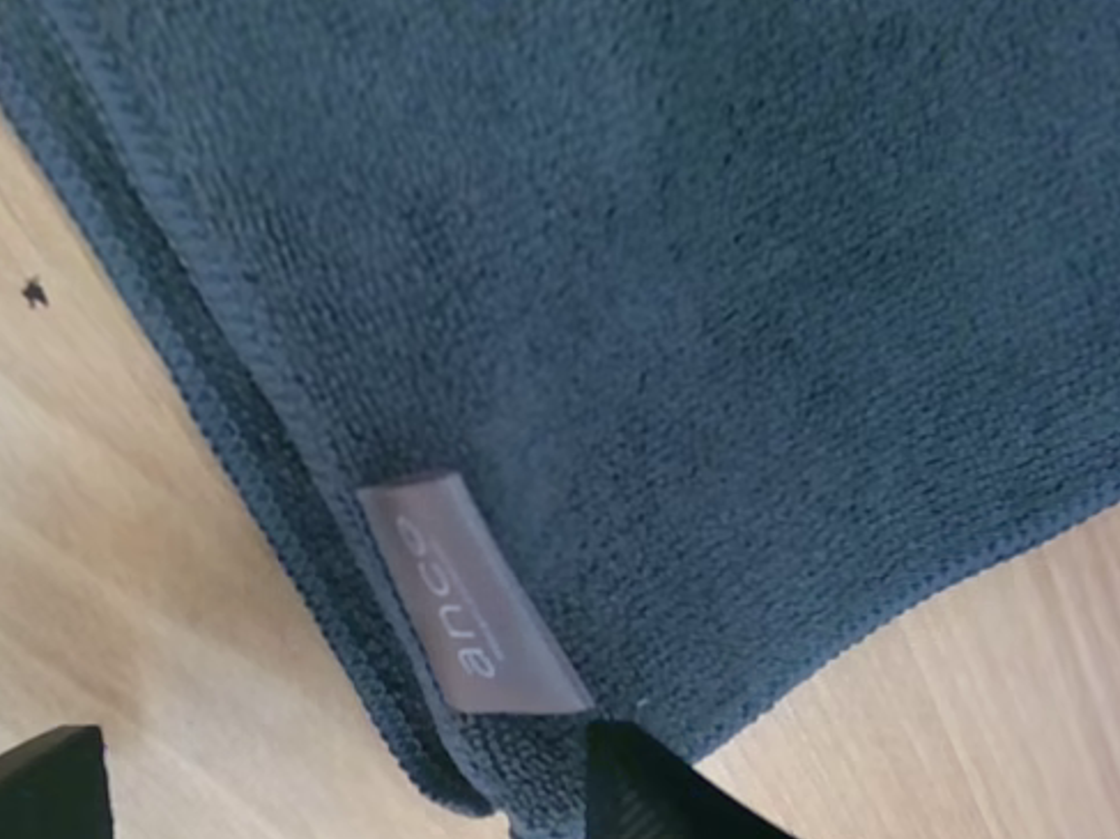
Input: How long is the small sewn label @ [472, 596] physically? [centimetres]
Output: Approx. 4.1cm.
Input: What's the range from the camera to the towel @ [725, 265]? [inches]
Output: Approx. 5.2in.
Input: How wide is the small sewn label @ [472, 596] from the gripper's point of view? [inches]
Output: Approx. 0.7in.
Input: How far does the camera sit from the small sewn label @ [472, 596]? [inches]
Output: Approx. 5.1in.
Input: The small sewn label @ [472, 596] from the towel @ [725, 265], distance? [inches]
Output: Approx. 2.4in.
